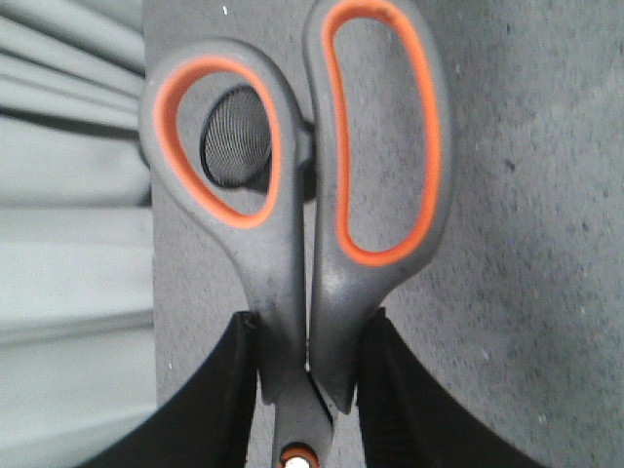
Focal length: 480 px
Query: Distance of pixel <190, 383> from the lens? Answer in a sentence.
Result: The distance between the camera and pixel <190, 383> comes out to 0.081 m.
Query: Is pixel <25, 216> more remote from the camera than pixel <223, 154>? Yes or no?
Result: yes
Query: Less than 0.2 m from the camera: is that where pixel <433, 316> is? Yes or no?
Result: no
